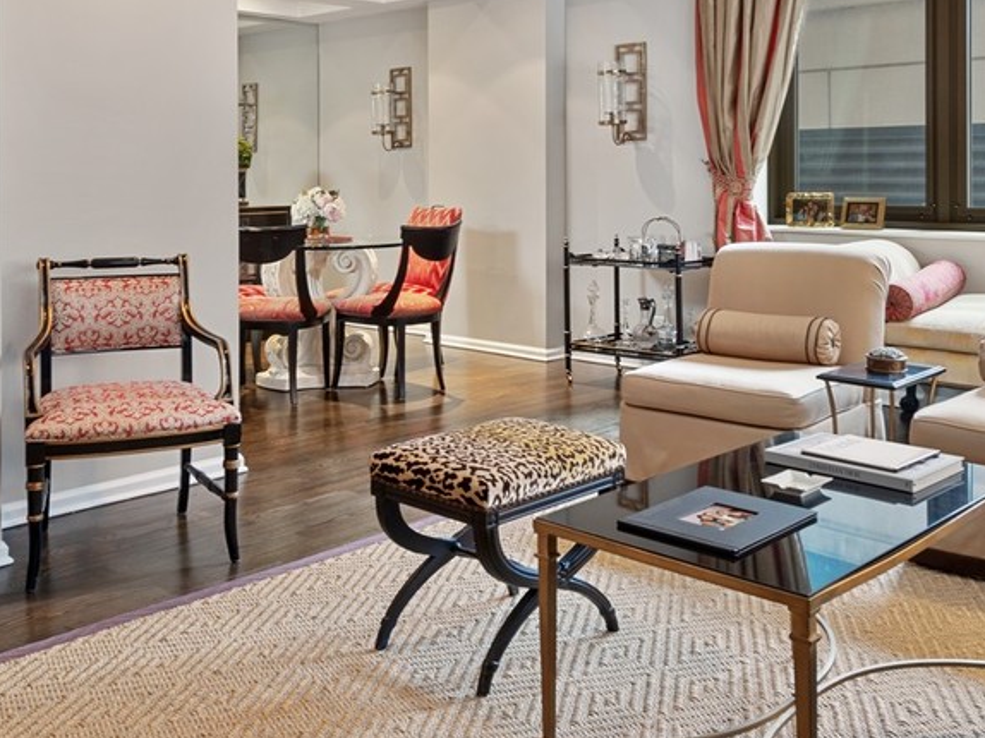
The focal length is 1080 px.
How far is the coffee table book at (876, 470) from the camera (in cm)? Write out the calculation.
Edges: (784, 441), (955, 482)
Actual size ~ 35.8 cm
Size in the image = sqrt((955 - 784)**2 + (482 - 441)**2) = 176 px
Distance from the camera = focal length * actual size / size in the image = 1080 * 35.8 / 176 = 219.7 cm
